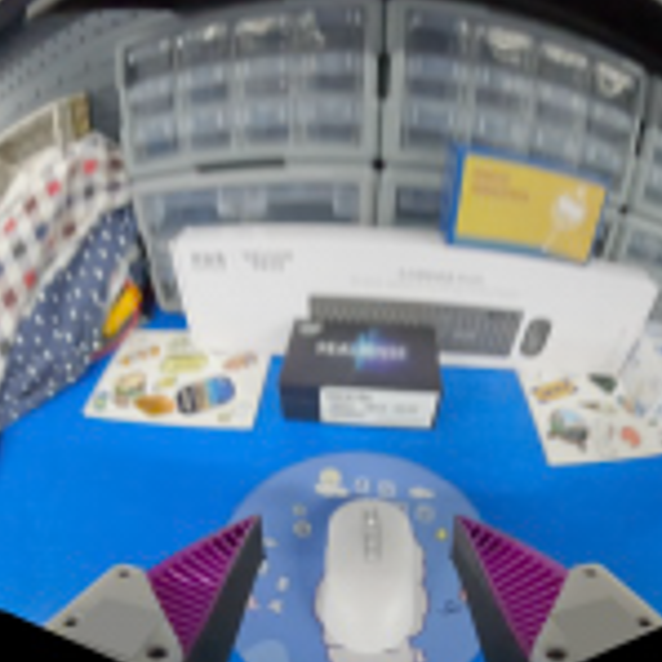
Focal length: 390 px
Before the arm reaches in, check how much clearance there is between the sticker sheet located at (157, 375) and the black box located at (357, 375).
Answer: About 3.4 centimetres
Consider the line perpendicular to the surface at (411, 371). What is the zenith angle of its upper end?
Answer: About 5°
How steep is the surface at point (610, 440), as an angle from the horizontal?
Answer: About 0°
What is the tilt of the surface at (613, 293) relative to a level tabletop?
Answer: About 89°
